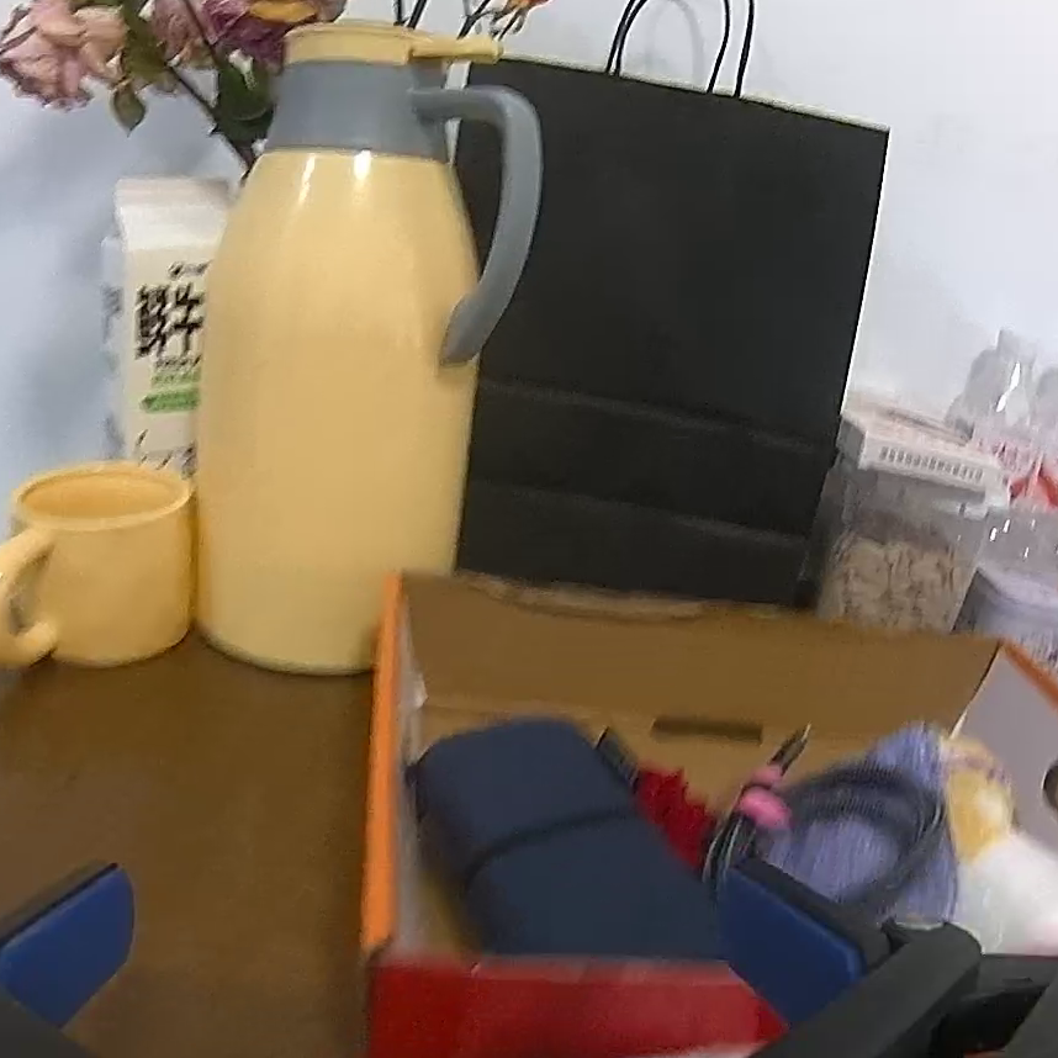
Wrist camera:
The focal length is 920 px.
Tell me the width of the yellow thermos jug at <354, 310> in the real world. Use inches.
approximately 5.1 inches
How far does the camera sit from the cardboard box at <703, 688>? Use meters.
approximately 0.434 meters
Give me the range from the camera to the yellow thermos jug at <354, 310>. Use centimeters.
approximately 38.6 centimeters
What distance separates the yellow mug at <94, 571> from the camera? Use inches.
approximately 16.6 inches
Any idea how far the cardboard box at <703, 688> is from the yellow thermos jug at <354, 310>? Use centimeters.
approximately 24.1 centimeters
